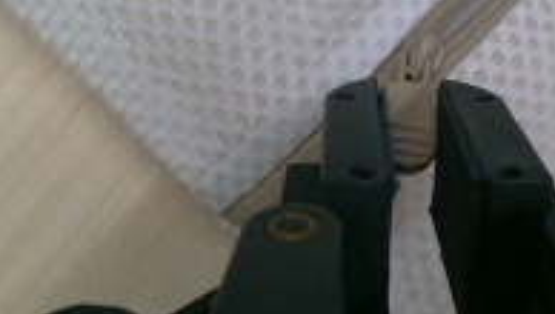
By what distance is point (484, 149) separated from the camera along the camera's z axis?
81 mm

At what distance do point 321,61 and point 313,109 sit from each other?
0.042ft

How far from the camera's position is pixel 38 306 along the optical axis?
0.438ft

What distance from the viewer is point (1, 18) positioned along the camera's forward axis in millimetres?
139

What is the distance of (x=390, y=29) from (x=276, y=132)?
0.115 feet

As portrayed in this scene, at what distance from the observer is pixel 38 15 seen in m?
0.138

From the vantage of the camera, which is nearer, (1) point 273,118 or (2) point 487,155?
(2) point 487,155

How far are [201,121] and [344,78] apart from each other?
1.25 inches

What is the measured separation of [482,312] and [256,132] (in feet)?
0.217

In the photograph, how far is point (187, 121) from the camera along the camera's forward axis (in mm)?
136

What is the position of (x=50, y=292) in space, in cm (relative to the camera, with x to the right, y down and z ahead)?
(-4.5, 2.7, 13.4)

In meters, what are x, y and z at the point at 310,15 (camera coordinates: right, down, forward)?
(0.008, -0.032, 0.138)

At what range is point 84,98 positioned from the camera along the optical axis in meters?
0.137

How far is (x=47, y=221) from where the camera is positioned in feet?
0.443

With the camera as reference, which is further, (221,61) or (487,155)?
(221,61)

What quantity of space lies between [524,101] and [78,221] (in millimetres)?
101

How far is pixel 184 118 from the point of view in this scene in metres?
0.136

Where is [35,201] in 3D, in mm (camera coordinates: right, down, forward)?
(-49, 9, 135)

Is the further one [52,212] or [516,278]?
[52,212]

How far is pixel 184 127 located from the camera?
136 millimetres
